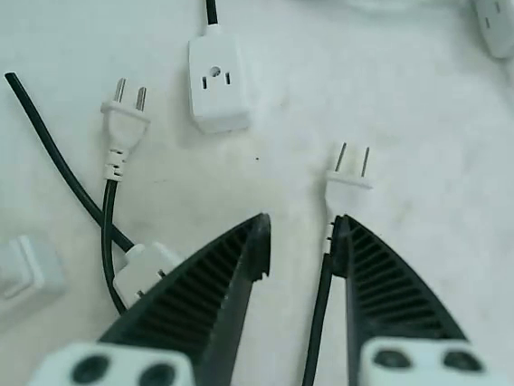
Q: I'd like to know the width of the face-up socket at [218, 83].
(A) 3 cm
(B) 1 cm
A: (A)
Q: Distance from the two-prong plug at [350, 181] to the face-up socket at [218, 83]?
(A) 5 cm
(B) 2 cm
(C) 3 cm
(D) 8 cm
A: (D)
Q: wondering how long the face-up socket at [218, 83] is
(A) 5 cm
(B) 9 cm
A: (A)
Q: distance camera the two-prong plug at [350, 181]
(A) 111 cm
(B) 36 cm
(C) 20 cm
(D) 63 cm
A: (C)
